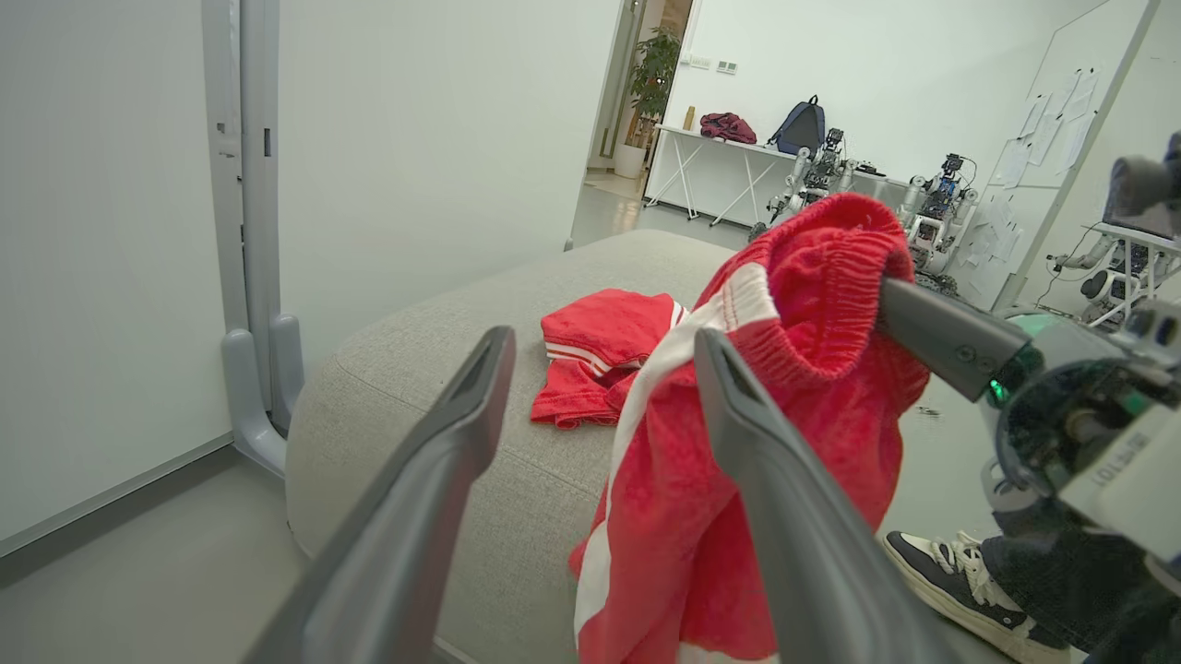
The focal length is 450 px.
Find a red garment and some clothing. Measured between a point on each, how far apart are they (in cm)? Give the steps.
Red garment: at (604, 330), depth ~ 41.0 cm
Clothing: at (723, 125), depth ~ 385.1 cm
Difference across the image ~ 199.3 cm
Depth difference = 385.1 - 41.0 = 344.1 cm
Straight-line distance = sqrt(difference across the image**2 + depth difference**2) = sqrt(199.3**2 + 344.1**2) = 397.6 cm
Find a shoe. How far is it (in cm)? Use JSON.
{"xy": [945, 573], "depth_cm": 70.1}
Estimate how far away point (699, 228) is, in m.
3.926
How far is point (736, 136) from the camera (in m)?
3.831
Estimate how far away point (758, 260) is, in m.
0.150
